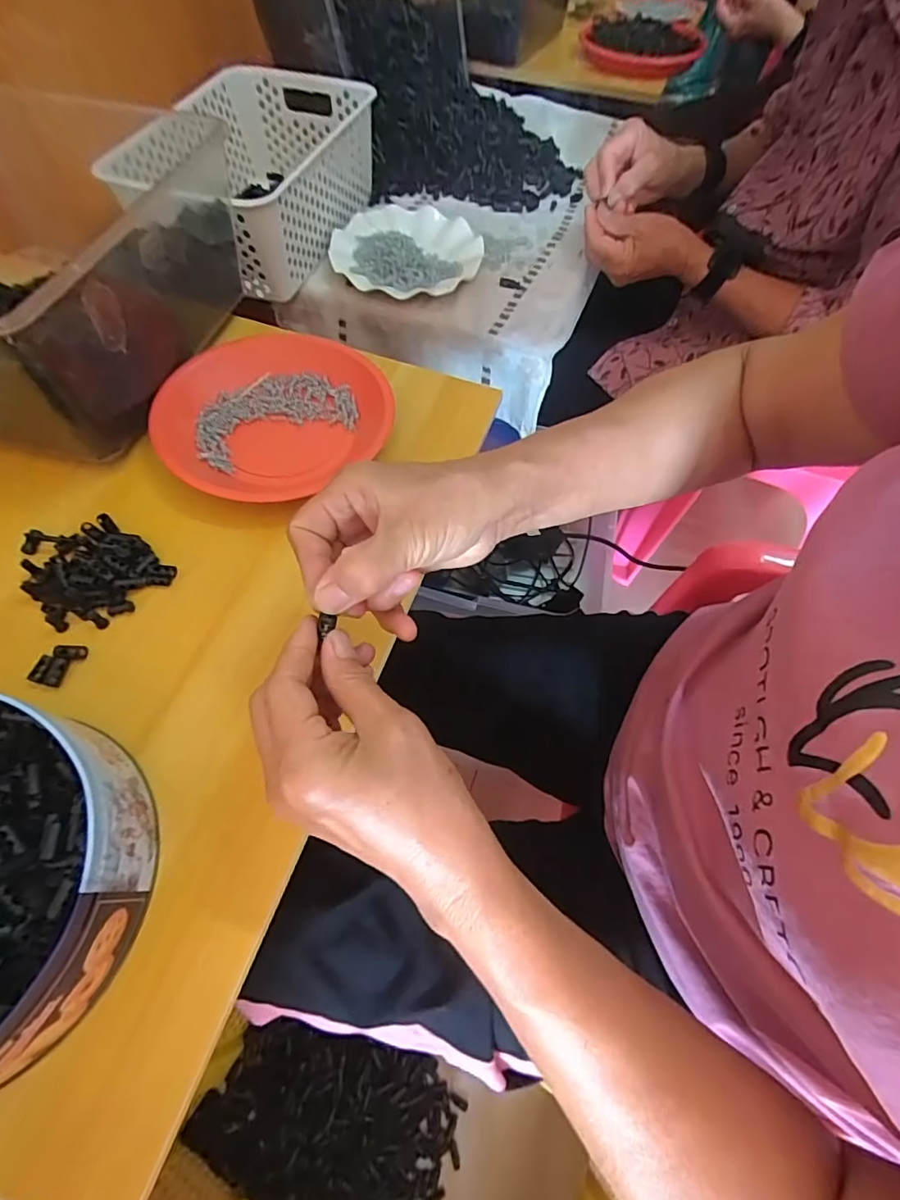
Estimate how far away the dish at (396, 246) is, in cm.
65.1
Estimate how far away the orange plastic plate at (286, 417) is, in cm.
45.6
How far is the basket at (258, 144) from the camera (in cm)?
64.4
